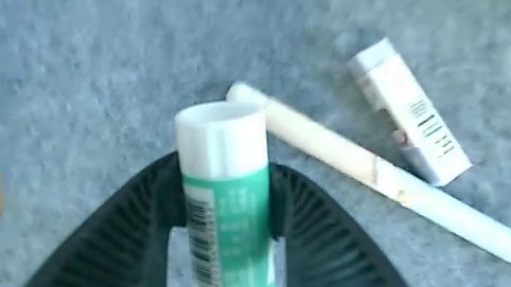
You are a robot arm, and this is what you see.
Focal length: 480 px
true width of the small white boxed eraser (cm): 1.7
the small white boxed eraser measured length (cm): 5.9
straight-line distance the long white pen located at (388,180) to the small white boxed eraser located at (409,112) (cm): 2.7
